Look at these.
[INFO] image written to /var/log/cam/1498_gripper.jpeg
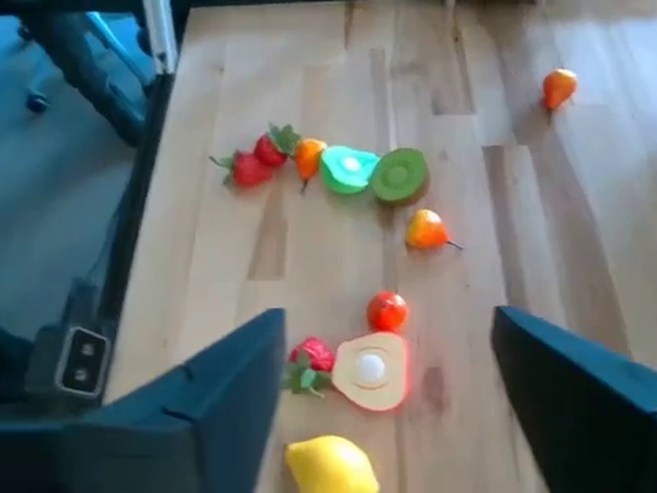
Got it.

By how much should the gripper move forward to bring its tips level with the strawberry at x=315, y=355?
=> 16.9 cm
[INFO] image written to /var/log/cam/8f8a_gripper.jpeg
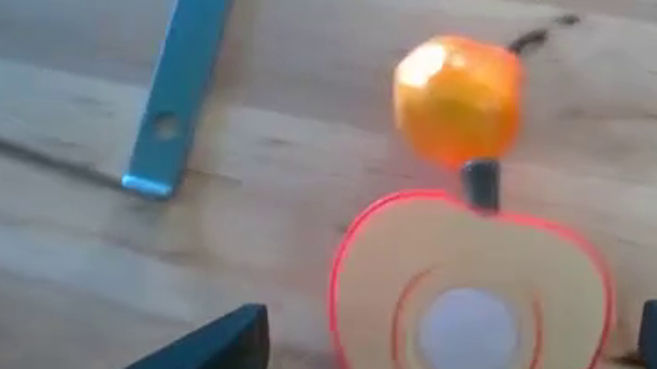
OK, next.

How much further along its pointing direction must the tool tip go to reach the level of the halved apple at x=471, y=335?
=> 0.5 cm
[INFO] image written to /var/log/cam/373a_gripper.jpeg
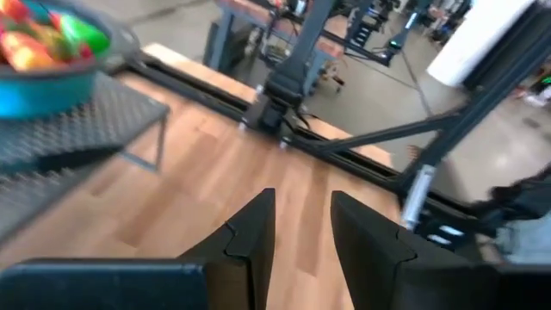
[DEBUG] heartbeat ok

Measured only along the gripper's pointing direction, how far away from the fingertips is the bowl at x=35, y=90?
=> 17.8 cm
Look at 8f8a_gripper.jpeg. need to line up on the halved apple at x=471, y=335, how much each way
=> right: 0.2 cm, down: 0.6 cm
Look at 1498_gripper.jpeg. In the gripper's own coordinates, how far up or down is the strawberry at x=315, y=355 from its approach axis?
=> down: 12.5 cm
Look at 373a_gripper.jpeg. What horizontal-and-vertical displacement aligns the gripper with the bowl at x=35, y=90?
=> left: 24.7 cm, up: 2.5 cm
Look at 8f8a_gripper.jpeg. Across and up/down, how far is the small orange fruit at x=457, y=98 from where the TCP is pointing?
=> left: 0.0 cm, up: 3.6 cm
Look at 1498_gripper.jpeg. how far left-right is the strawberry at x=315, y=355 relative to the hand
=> left: 3.9 cm
